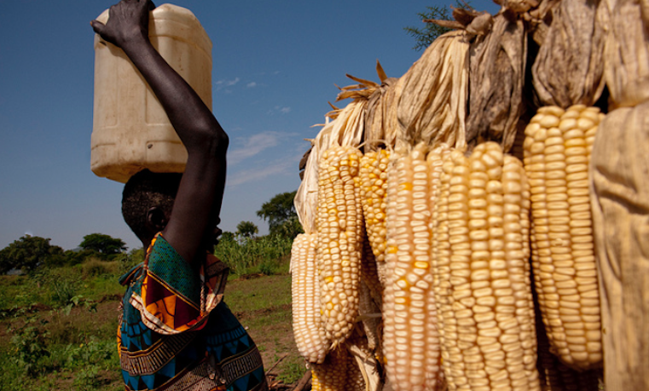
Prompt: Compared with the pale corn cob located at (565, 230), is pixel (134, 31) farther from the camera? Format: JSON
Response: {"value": true}

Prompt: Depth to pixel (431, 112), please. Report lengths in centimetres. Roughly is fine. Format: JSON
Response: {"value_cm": 40}

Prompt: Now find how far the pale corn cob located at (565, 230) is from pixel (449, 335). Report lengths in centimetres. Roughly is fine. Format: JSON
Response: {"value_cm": 10}

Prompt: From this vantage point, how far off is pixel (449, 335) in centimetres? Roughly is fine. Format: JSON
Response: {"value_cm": 30}

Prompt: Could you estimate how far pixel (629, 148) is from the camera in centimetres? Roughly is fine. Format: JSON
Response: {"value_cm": 24}

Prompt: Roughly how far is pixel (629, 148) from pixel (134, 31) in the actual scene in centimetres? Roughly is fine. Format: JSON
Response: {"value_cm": 37}

